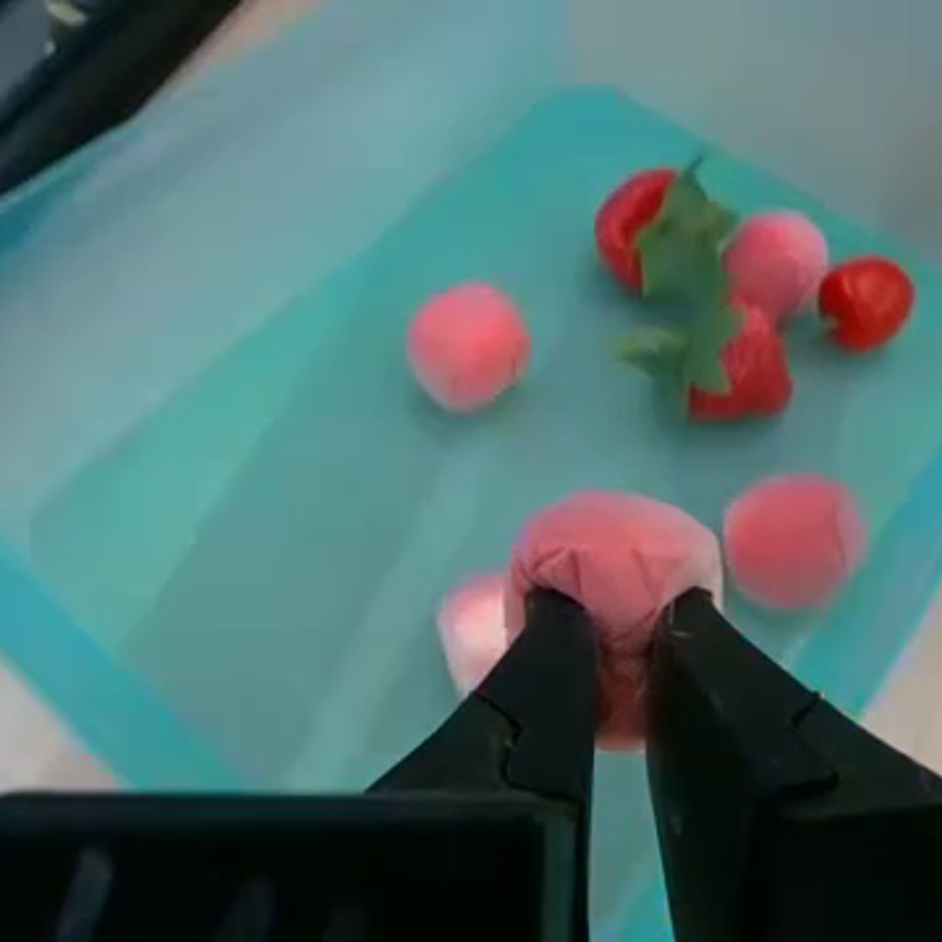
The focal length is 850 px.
Could a parallel gripper set to 2 cm close around the pink berry near x=469, y=344? (yes/no)
no
Give the depth of the red strawberry near x=754, y=354 relative to the camera. Answer in centimeters.
21.3 cm
Checking: how far is the red strawberry near x=754, y=354 from the pink berry near x=469, y=344? Answer in centimeters.
7.2 cm
